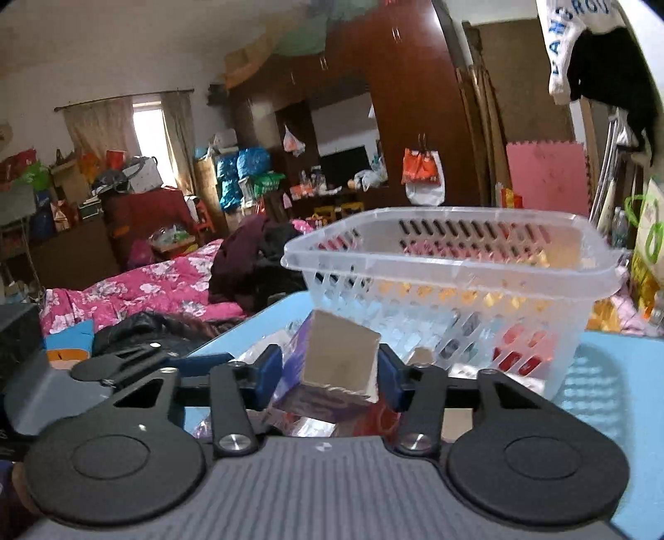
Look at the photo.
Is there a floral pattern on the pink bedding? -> Yes, the pink bedding has a floral pattern.
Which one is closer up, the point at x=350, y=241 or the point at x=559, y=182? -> the point at x=350, y=241
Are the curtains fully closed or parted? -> Parted
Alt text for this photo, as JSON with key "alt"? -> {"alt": "A black gripper at a light blue table in a cluttered bedroom"}
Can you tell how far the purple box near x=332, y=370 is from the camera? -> 0.4 ft
